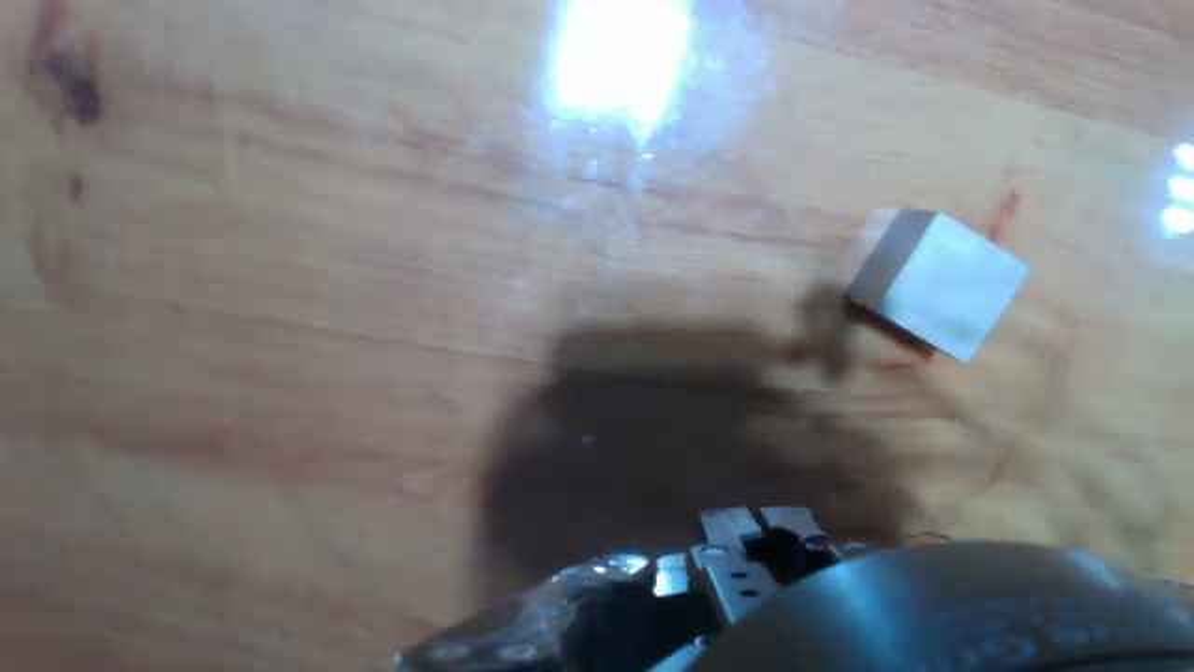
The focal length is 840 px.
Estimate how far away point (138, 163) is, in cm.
40.9
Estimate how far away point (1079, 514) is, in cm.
43.4
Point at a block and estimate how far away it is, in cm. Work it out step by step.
Location: (939, 280)
Opposite edges: (877, 244), (1000, 315)
Span in pixels = √((1000 − 877)² + (315 − 244)²) = 142 px
Physical span ≈ 6.3 cm
Depth = focal length × physical span ÷ span in pixels = 840 × 6.3 ÷ 142 = 37.3 cm
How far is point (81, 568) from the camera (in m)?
0.44
